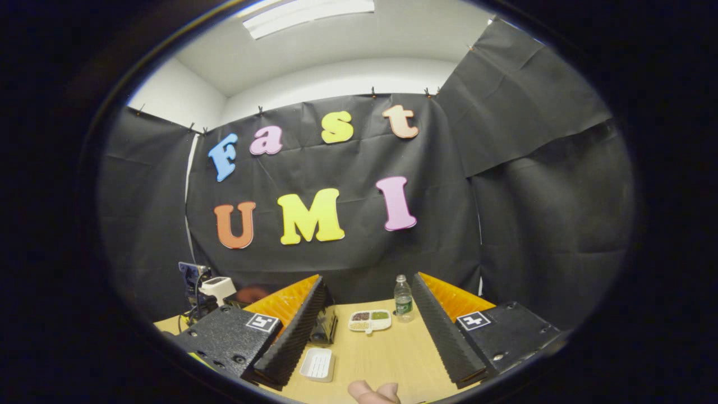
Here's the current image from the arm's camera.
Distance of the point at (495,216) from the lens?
Approximately 66.3 cm.

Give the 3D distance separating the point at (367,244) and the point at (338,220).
roughly 20.1 cm

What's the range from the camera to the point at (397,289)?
Depth: 54.4 cm.

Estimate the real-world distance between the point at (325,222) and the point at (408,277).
I get 54.5 cm.

